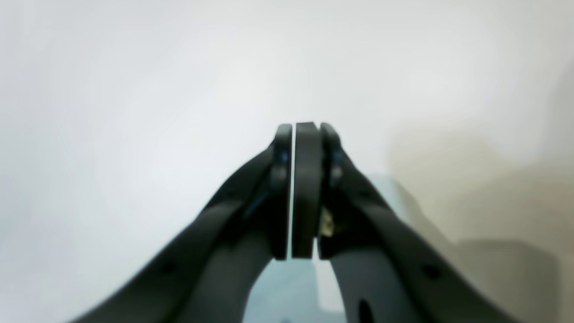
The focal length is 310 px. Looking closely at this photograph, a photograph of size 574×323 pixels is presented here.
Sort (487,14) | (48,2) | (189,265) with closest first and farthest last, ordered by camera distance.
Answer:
(189,265)
(487,14)
(48,2)

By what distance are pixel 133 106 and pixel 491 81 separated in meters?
0.23

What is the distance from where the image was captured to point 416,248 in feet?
0.22

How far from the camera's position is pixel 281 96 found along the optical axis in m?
0.20

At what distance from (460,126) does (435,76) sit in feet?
0.10

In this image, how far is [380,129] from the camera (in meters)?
0.18

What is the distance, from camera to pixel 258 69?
0.658 ft

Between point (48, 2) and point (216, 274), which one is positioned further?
point (48, 2)

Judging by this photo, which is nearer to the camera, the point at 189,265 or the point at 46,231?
the point at 189,265

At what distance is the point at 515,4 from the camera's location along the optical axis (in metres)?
0.17

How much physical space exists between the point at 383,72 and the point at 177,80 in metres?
0.13

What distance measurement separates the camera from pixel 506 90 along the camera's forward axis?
0.547 feet

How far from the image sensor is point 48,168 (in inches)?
9.22

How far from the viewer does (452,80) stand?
17.4 centimetres

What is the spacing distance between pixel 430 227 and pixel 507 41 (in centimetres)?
11.3

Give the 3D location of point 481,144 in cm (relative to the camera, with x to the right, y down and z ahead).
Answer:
(10.9, -1.0, 16.8)

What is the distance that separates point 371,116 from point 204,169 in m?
0.11

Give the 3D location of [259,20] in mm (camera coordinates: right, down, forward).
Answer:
(-17, -89, 201)

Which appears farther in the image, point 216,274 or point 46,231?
point 46,231

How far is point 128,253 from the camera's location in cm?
21.6

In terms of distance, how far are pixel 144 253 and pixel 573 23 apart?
292mm

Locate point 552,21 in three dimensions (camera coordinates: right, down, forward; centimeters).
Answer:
(14.7, -7.8, 16.3)

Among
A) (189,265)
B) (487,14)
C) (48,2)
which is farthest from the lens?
(48,2)
